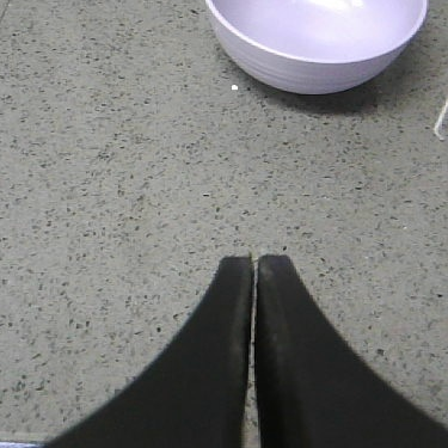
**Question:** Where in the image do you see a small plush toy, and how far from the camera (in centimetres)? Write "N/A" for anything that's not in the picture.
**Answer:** N/A

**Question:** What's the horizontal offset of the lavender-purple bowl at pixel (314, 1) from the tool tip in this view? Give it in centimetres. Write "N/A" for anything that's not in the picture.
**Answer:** 4.4 to the right

